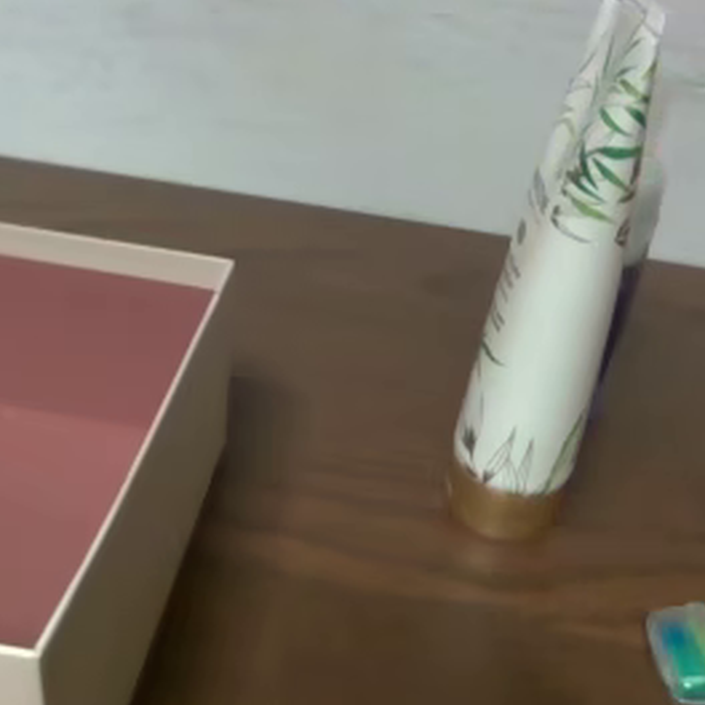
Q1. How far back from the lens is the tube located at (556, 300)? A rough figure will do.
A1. 29 centimeters or so.

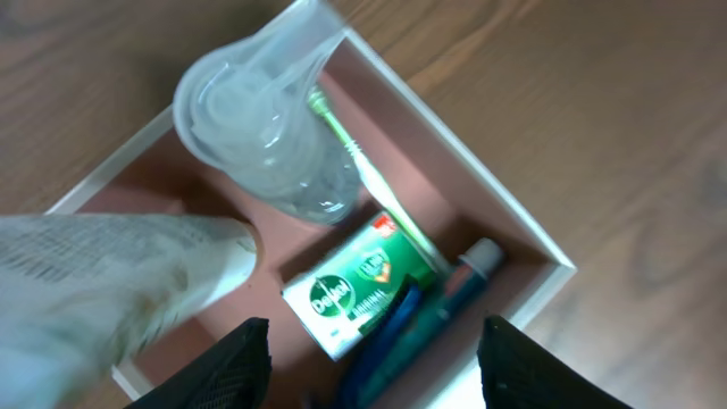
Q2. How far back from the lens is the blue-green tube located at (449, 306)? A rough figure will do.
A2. 24 centimeters or so.

